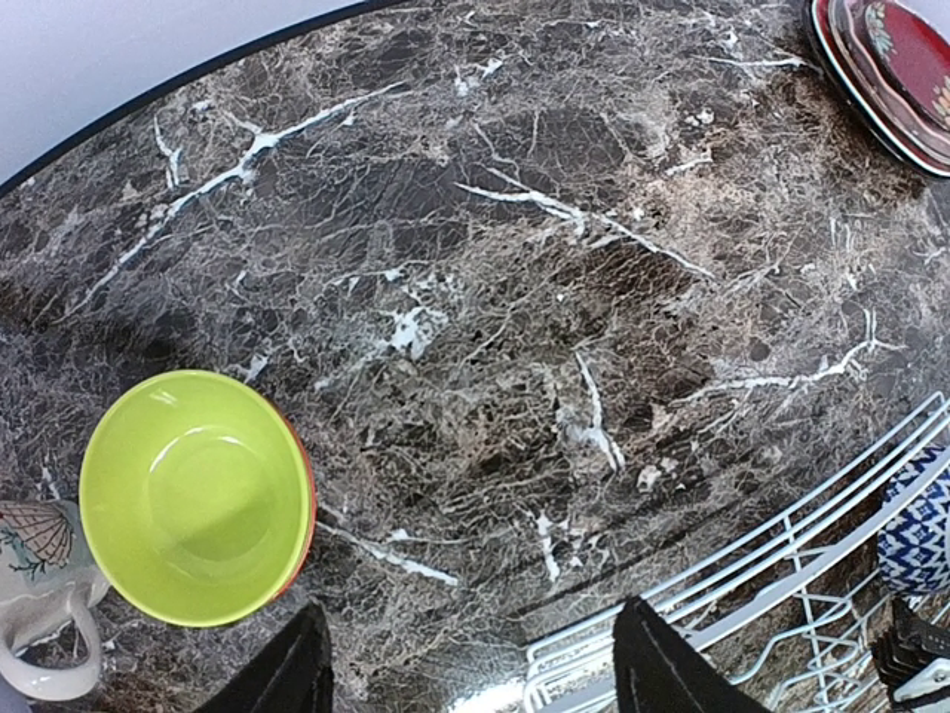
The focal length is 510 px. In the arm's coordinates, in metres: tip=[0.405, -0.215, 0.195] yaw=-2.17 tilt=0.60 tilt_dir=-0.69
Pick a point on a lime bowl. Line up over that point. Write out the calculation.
Lime bowl: pixel (193, 498)
Where the gripper would land: (453, 517)
Gap right in the image ~ -0.131 m
Gap up in the image ~ 0.010 m
Image right, in the arm's axes = (cos(yaw), sin(yaw)) = (cos(-2.17), sin(-2.17)) = (-0.564, -0.826)
Image up, in the arm's axes = (-sin(yaw), cos(yaw)) = (0.826, -0.564)
Move = gap right * image right + gap up * image up = -0.131 * (-0.564, -0.826) + 0.010 * (0.826, -0.564) = (0.082, 0.103) m
New position = tip + move = (0.405, -0.215) + (0.082, 0.103) = (0.487, -0.112) m
Distance to move = sqrt(0.082**2 + 0.103**2) = 0.132 m
Lined up to begin with (within 0.02 m)? 0.132 >= 0.02, so no
